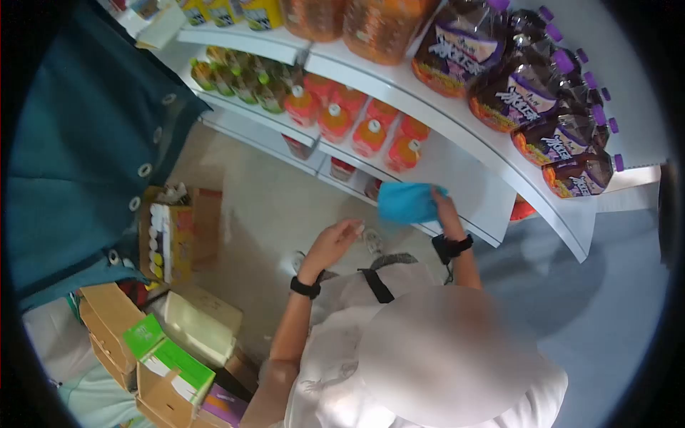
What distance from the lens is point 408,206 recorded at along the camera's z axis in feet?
1.599

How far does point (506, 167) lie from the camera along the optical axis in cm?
30.5

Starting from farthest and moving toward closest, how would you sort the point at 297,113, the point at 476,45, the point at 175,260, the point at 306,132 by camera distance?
1. the point at 175,260
2. the point at 306,132
3. the point at 297,113
4. the point at 476,45

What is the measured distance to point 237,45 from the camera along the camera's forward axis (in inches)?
11.43

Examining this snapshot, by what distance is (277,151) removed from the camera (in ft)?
3.795

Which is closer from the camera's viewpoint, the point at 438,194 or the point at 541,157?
the point at 541,157

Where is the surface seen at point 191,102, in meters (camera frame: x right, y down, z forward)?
(-0.780, -0.585, 0.846)

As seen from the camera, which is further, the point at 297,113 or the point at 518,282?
the point at 518,282

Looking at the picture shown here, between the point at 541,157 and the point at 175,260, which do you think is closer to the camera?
the point at 541,157

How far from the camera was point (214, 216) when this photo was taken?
47.58 inches

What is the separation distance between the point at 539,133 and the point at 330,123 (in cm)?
54.7

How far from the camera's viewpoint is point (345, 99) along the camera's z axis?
63.3 centimetres

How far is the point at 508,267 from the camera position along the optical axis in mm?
789

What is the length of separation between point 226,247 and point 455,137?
4.752ft

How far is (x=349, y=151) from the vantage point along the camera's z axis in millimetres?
745

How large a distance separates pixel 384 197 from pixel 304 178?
2.524 feet

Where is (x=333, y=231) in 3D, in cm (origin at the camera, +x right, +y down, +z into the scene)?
(-1.2, 3.5, 43.3)

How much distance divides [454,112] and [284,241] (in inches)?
47.53

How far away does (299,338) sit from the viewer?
0.367 m

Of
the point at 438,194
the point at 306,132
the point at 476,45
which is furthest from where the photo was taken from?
the point at 306,132

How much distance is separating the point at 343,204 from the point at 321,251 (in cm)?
87.6

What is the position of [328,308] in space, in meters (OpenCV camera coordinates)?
(-0.024, 0.207, 0.449)

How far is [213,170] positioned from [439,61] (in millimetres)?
1344
